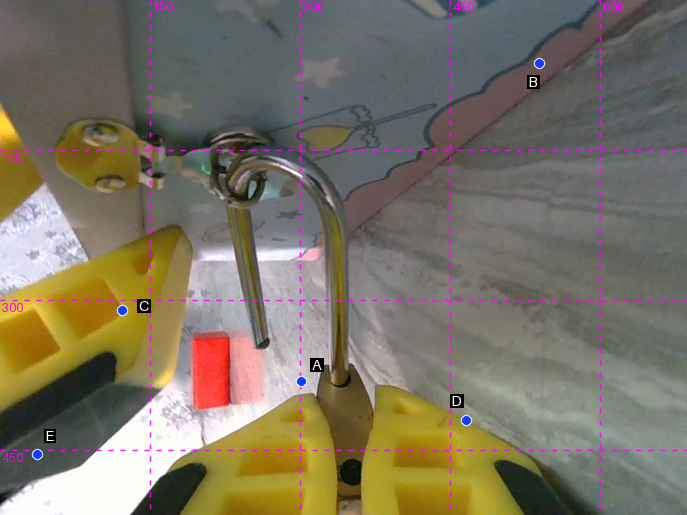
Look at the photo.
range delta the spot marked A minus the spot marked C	9.6 centimetres
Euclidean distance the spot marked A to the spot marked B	15.3 centimetres
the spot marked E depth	7.8 centimetres
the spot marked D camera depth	8.4 centimetres
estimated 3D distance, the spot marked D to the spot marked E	8.3 centimetres
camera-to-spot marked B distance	6.2 centimetres
